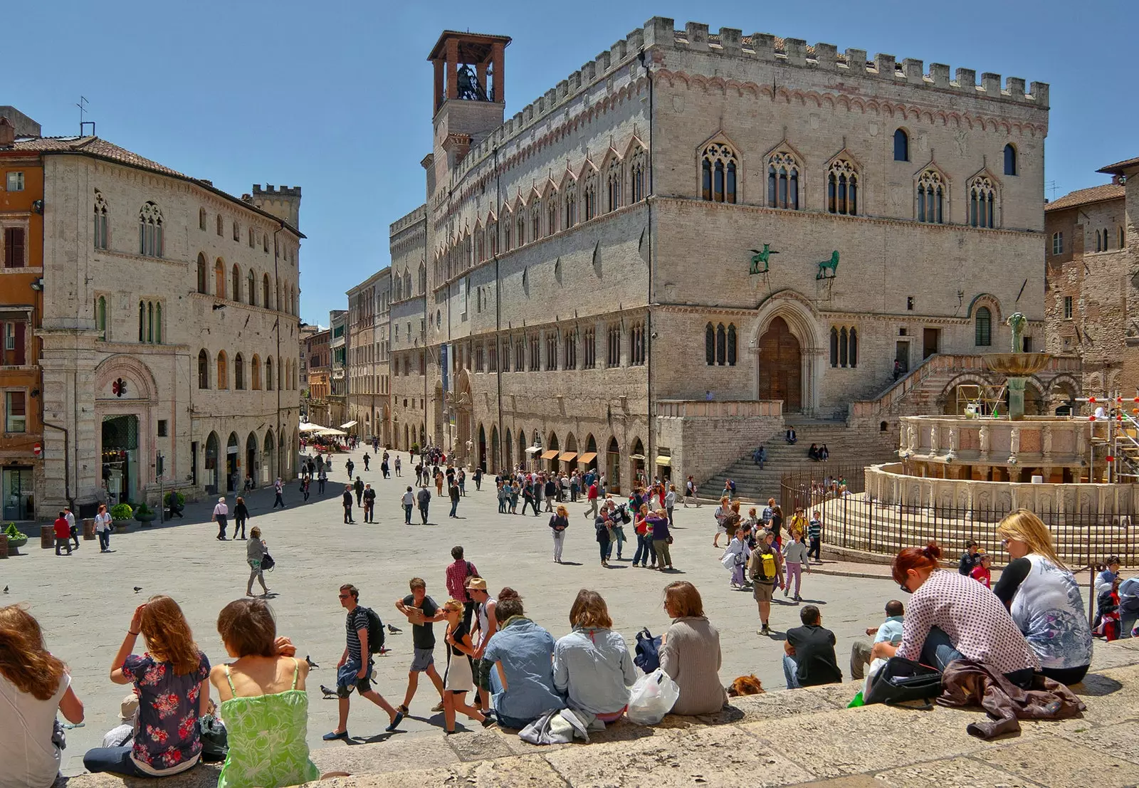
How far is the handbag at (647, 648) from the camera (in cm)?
799.6
